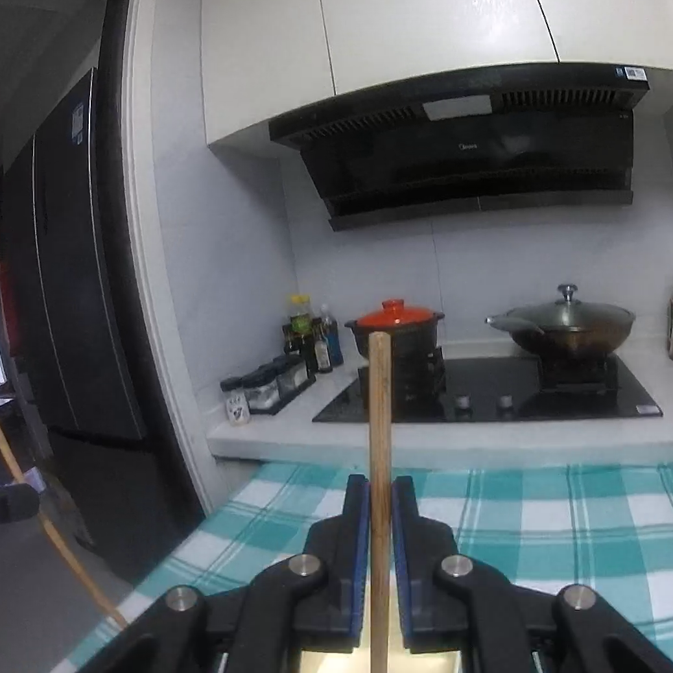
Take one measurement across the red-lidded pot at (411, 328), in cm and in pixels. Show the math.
Actual size: about 21.2 cm
Edge pixels: (347, 326), (436, 330)
Apparent size = sqrt((436 - 347)^2 + (330 - 326)^2) = 89 px
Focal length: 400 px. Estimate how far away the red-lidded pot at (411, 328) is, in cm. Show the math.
Distance from the camera = focal length * actual size / apparent size = 400 * 21.2 / 89 = 95.3 cm
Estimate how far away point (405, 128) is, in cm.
84.4
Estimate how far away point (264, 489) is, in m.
0.734
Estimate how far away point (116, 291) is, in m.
0.740
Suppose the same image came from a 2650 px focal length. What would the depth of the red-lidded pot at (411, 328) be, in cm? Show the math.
Distance from the camera = focal length * actual size / apparent size = 2650 * 21.2 / 89 = 631.2 cm
